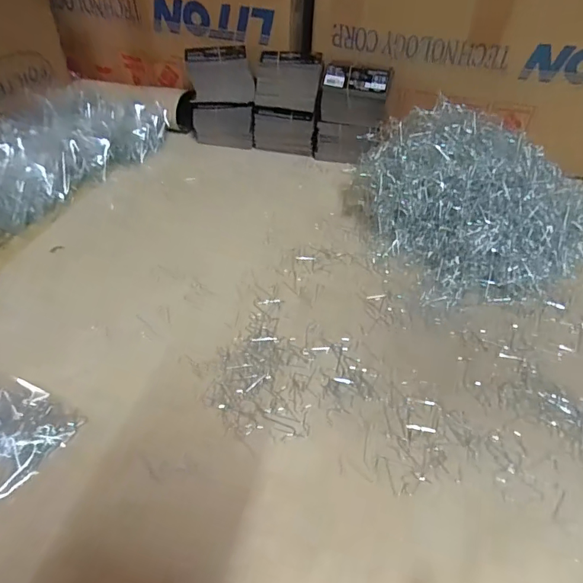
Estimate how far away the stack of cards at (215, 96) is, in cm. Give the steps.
Endpoints: (218, 46), (228, 147)
Physical size ≈ 16.9 cm
Size in pixels = √((228 - 218)² + (147 - 46)²) = 101 px
Focal length ≈ 450 px
Depth = focal length × physical size / size in pixels = 450 × 16.9 / 101 = 75.3 cm
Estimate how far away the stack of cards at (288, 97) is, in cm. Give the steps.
Endpoints: (291, 51), (279, 152)
Physical size ≈ 17.2 cm
Size in pixels = √((291 - 279)² + (152 - 51)²) = 102 px
Depth = focal length × physical size / size in pixels = 450 × 17.2 / 102 = 75.9 cm
